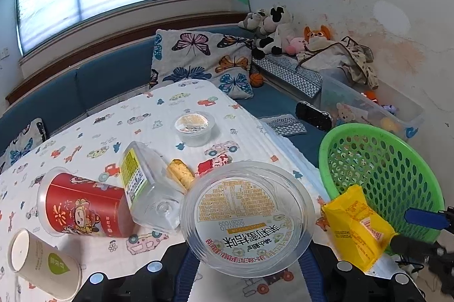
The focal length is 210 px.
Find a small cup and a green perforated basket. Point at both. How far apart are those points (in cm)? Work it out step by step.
Small cup: at (193, 128), depth ≈ 30.2 cm
Green perforated basket: at (361, 154), depth ≈ 40.1 cm
Offset across the image ≈ 33.1 cm
Depth offset = 40.1 - 30.2 = 9.9 cm
Straight-line distance = √(offset across the image² + depth offset²) = √(33.1² + 9.9²) = 34.5 cm
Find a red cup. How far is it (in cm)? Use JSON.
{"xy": [76, 205], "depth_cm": 16.0}
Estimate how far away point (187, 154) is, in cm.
30.5
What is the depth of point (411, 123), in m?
0.515
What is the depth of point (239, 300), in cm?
17.2
